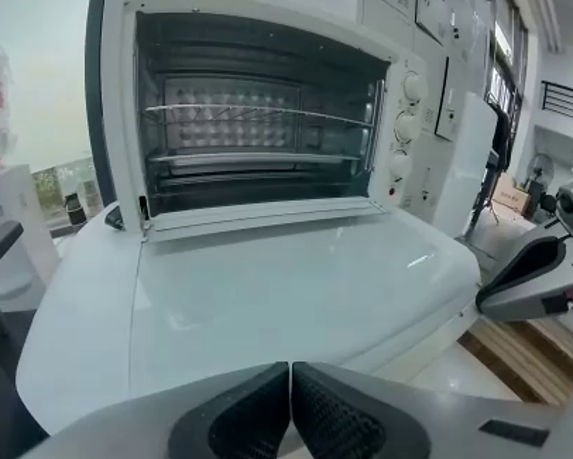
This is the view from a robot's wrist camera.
(1) How far back from the lens is the door at pixel column 264, row 222? Give it in millimeters. No need to be exact.
Solution: 277 mm
(2) Distance of the spot at column 189, row 222 from the lens? Give it in millimeters. No need to be exact.
Solution: 229 mm
(3) what depth is the spot at column 268, row 334 at
Give it in millimeters. No need to be exact.
Solution: 145 mm
